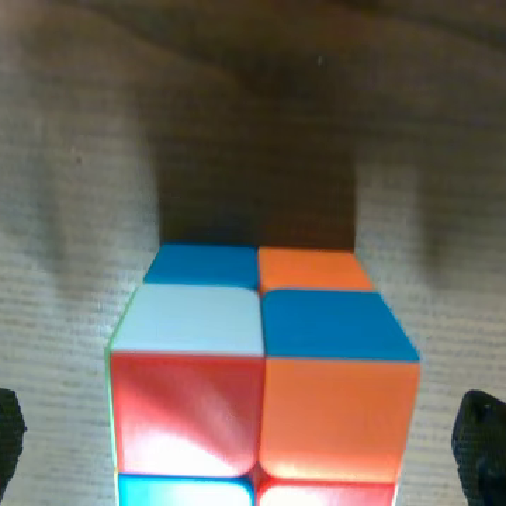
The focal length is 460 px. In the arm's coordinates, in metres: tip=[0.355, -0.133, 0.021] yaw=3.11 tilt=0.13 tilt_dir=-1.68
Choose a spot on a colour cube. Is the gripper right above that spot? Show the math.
Colour cube: at (264, 359)
Spot straight below the gripper: (224, 415)
Gap right in the picture ≈ 0.006 m
Gap up in the picture ≈ 0.024 m
Picture right, in the arm's axes = (cos(yaw), sin(yaw)) = (cos(3.11), sin(3.11)) = (-1.000, 0.032)
Picture up, in the arm's axes = (-sin(yaw), cos(yaw)) = (-0.032, -1.000)
Move = gap right × picture right + gap up × picture up = 0.006 × (-1.000, 0.032) + 0.024 × (-0.032, -1.000) = (-0.007, -0.024) m
Target = tip + move = (0.355, -0.133) + (-0.007, -0.024) = (0.348, -0.157) m
Distance to move = √((-0.007)² + (-0.024)²) = 0.025 m
Lined up (within 0.02 m)? 0.025 ≥ 0.02, so no
